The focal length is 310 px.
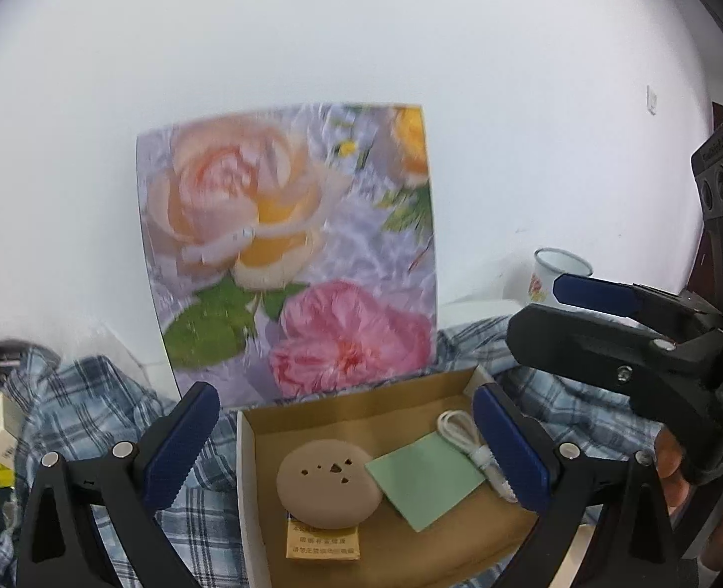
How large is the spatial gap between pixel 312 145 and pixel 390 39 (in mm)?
187

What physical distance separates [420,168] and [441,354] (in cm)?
22.0

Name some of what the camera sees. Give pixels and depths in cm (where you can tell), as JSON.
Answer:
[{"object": "green paper square", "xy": [424, 483], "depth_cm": 20.6}, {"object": "open cardboard box", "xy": [267, 523], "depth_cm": 18.5}, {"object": "white enamel mug", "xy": [556, 274]}, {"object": "coiled white cable", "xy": [472, 441]}]

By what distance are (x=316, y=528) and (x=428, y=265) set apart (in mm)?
272

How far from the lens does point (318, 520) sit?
17.0 cm

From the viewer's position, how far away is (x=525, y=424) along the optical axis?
0.08 meters

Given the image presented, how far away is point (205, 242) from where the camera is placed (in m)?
0.26

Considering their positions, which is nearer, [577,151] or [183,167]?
[183,167]

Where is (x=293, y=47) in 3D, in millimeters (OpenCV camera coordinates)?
(-70, -269, 247)

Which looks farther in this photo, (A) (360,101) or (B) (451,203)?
(B) (451,203)

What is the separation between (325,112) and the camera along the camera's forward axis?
26.1 centimetres

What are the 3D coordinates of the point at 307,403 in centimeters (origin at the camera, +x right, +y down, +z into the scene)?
(-4.7, 9.7, 25.7)

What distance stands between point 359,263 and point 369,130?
5.33 inches

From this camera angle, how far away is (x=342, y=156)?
275 millimetres

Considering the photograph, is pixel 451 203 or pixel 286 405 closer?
pixel 286 405

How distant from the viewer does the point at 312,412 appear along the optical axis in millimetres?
264

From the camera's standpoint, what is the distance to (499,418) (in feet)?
0.29

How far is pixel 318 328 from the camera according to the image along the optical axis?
306 millimetres
